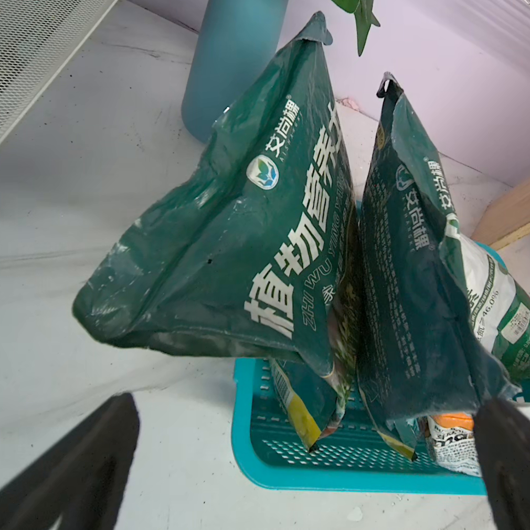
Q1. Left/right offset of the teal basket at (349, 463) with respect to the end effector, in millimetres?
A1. Estimate: 29mm to the right.

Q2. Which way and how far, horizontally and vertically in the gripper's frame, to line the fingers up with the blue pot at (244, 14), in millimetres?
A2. It's 69mm to the left and 97mm up.

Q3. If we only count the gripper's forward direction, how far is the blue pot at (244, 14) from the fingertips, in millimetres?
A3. 331mm or so.

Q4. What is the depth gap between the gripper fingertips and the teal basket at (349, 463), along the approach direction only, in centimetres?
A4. 11.3cm in the pointing direction.

